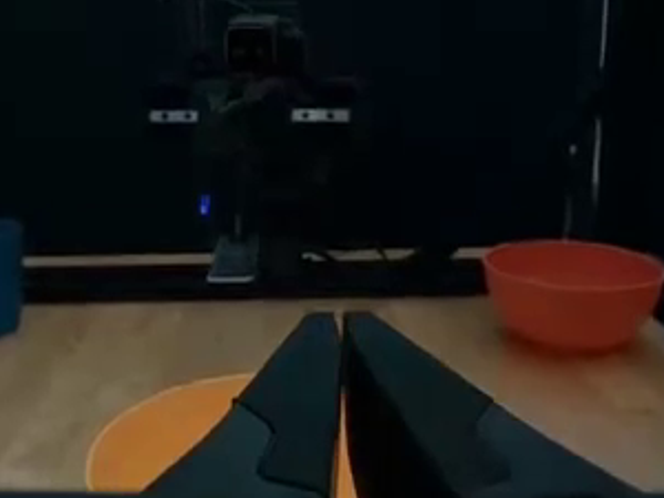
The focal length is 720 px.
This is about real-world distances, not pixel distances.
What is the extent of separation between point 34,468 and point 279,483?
0.465 m

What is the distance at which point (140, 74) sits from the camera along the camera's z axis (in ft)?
3.901

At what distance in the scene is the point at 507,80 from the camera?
123.0cm

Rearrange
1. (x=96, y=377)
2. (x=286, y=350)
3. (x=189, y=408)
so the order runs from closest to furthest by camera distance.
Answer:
(x=286, y=350), (x=189, y=408), (x=96, y=377)

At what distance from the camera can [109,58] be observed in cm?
118.4

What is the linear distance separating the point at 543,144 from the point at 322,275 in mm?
601

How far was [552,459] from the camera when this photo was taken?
0.215 ft

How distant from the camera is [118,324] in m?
0.715

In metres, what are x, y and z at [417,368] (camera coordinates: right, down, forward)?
(0.010, 0.014, 0.085)

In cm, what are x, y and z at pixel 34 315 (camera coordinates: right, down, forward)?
(-31.4, 7.0, 73.2)

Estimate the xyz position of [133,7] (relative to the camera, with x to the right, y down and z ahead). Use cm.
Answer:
(-33.5, -40.7, 117.0)

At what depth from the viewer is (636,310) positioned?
0.641 metres

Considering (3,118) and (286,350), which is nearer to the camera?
(286,350)

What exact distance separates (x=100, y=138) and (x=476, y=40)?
66.2 cm

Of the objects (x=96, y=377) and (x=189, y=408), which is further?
(x=96, y=377)

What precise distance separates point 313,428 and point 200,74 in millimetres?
581

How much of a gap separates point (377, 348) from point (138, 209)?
1.195 m

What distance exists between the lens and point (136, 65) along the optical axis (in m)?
1.186

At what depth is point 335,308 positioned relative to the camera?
0.773 m

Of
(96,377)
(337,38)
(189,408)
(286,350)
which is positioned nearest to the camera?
(286,350)

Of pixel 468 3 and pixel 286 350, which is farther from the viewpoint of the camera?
pixel 468 3

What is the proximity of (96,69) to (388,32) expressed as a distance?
500 millimetres

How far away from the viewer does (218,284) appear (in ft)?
2.566
